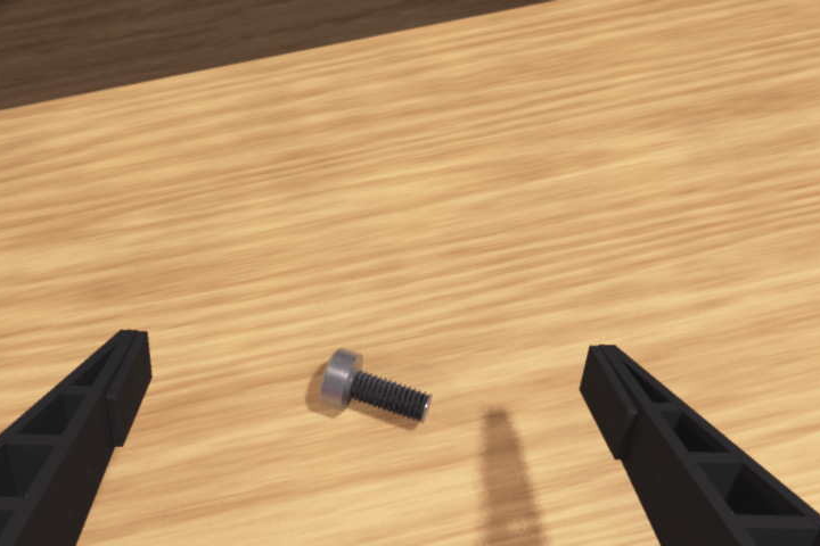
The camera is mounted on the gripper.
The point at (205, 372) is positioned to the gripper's left.
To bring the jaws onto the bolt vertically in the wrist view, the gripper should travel 3.2 cm down.
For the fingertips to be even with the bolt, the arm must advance 3.2 cm.
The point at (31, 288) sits 15.0 cm from the gripper's fingertips.
